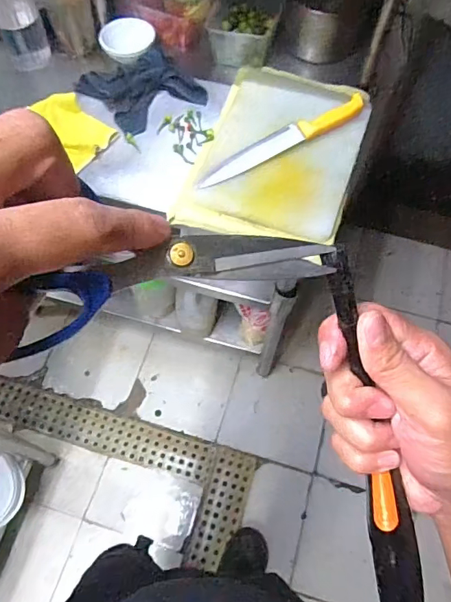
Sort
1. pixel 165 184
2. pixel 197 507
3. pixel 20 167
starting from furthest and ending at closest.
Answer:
pixel 197 507 → pixel 165 184 → pixel 20 167

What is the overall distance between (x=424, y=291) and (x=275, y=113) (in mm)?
1238

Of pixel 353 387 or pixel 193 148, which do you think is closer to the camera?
pixel 353 387

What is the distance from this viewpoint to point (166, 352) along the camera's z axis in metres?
1.509

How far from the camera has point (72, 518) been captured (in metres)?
1.301

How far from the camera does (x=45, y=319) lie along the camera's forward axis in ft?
4.913

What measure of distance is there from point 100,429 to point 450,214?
1476 mm

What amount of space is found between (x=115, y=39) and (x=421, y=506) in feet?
2.940

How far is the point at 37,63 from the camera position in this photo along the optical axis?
2.809ft

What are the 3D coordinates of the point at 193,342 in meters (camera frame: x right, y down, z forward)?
(-0.105, 0.136, 1.524)

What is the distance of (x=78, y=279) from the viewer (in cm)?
19.4

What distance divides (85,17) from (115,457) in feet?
3.617

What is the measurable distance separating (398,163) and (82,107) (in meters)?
1.382

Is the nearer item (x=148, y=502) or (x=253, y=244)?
(x=253, y=244)

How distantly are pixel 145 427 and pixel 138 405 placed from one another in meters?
0.073

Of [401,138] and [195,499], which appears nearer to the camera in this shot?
[195,499]

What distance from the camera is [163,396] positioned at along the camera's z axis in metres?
1.453

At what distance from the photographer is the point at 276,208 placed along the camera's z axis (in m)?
0.723

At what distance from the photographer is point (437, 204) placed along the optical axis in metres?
1.802

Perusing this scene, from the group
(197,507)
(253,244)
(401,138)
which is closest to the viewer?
(253,244)

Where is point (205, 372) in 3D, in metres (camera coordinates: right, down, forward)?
(-0.065, 0.225, 1.484)

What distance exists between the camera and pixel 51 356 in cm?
151.6

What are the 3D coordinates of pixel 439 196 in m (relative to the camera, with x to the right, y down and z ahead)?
(0.812, -0.398, 1.776)
